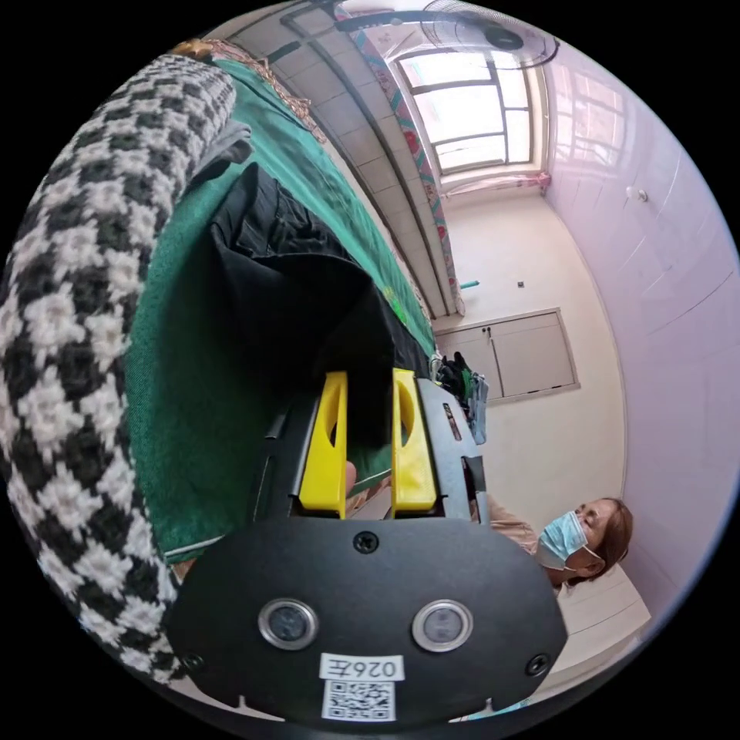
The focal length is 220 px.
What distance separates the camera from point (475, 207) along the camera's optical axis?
3.482 meters

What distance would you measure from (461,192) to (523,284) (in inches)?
87.31

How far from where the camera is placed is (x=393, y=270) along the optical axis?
0.936 meters

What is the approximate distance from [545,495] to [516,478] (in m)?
0.652

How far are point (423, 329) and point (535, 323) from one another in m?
3.100

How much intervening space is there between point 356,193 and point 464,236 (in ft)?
13.082

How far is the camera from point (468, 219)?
353.8 cm

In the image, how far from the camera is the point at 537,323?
3095 mm

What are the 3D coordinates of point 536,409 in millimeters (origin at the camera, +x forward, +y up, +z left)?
(2993, -551, -2745)

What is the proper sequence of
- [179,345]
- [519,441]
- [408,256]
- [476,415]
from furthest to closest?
[519,441]
[408,256]
[476,415]
[179,345]

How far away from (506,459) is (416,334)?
3.093 metres

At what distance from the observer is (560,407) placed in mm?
2805

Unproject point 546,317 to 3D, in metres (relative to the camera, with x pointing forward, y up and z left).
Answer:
(3.031, 1.040, -3.090)

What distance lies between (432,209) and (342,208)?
151.9cm

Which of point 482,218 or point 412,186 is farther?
point 482,218

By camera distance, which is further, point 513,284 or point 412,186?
point 513,284

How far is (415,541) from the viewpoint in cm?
4.7

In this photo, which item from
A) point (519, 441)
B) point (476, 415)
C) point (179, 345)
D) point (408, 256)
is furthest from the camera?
point (519, 441)

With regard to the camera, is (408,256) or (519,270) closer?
(408,256)

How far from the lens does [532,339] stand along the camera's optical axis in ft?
10.280

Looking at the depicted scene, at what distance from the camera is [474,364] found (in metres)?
3.450

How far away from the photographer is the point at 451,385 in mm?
1309

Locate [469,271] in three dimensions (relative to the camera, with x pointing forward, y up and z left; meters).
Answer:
(3.560, 1.969, -1.837)
